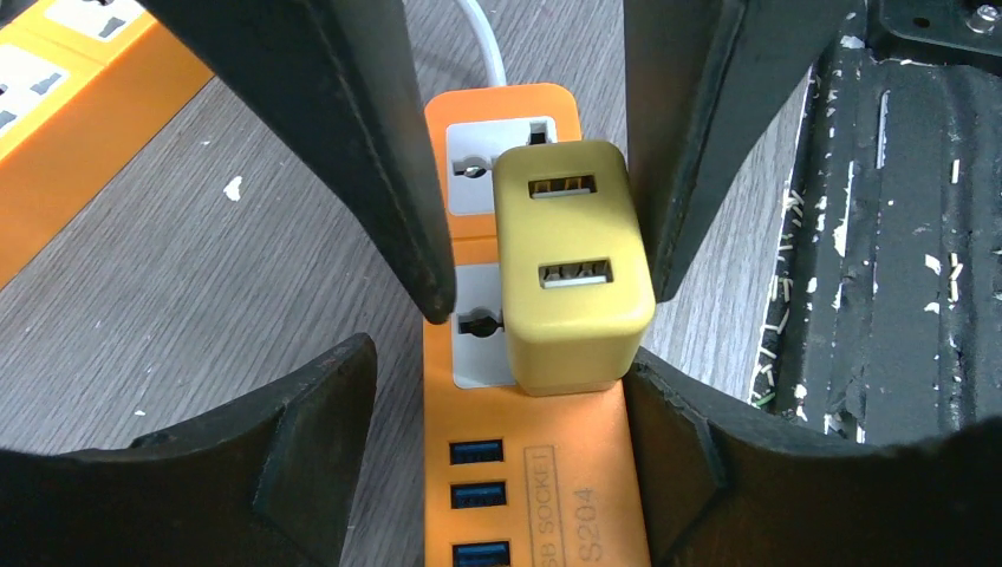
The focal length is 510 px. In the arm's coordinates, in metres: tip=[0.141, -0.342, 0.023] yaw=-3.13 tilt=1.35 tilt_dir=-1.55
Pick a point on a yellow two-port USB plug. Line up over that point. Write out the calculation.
Yellow two-port USB plug: pixel (570, 266)
Going straight down, the gripper lands at: (492, 348)
Gap right in the picture: about 0.018 m
Gap up in the picture: about -0.009 m (measured in the arm's xy plane; from this camera angle, the point appears above the landing spot)
Picture right, in the arm's axes = (cos(yaw), sin(yaw)) = (cos(-3.13), sin(-3.13)) = (-1.000, -0.012)
Picture up, in the arm's axes = (-sin(yaw), cos(yaw)) = (0.012, -1.000)
Move = gap right * picture right + gap up * picture up = 0.018 * (-1.000, -0.012) + (-0.009) * (0.012, -1.000) = (-0.018, 0.009) m
Goal = tip + move = (0.141, -0.342) + (-0.018, 0.009) = (0.123, -0.333) m
Distance to move = sqrt((-0.018)^2 + 0.009^2) = 0.02012 m
Already lined up (within 0.02 m)? 0.02012 >= 0.02, so no
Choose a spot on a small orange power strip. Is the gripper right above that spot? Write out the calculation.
Small orange power strip: pixel (526, 473)
Going straight down, the gripper lands at: (492, 348)
Gap right in the picture: about 0.009 m
Gap up in the picture: about -0.037 m
Picture right, in the arm's axes = (cos(yaw), sin(yaw)) = (cos(-3.13), sin(-3.13)) = (-1.000, -0.012)
Picture up, in the arm's axes = (-sin(yaw), cos(yaw)) = (0.012, -1.000)
Move = gap right * picture right + gap up * picture up = 0.009 * (-1.000, -0.012) + (-0.037) * (0.012, -1.000) = (-0.009, 0.037) m
Goal = tip + move = (0.141, -0.342) + (-0.009, 0.037) = (0.132, -0.305) m
Distance to move = sqrt((-0.009)^2 + 0.037^2) = 0.038 m
Lined up (within 0.02 m)? 0.038 >= 0.02, so no
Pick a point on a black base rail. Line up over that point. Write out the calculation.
Black base rail: pixel (898, 236)
Going straight down, the gripper lands at: (492, 348)
Gap right in the picture: about 0.136 m
Gap up in the picture: about 0.040 m
Picture right, in the arm's axes = (cos(yaw), sin(yaw)) = (cos(-3.13), sin(-3.13)) = (-1.000, -0.012)
Picture up, in the arm's axes = (-sin(yaw), cos(yaw)) = (0.012, -1.000)
Move = gap right * picture right + gap up * picture up = 0.136 * (-1.000, -0.012) + 0.040 * (0.012, -1.000) = (-0.136, -0.042) m
Goal = tip + move = (0.141, -0.342) + (-0.136, -0.042) = (0.005, -0.384) m
Distance to move = sqrt((-0.136)^2 + (-0.042)^2) = 0.142 m
Already lined up (within 0.02 m)? 0.142 >= 0.02, so no
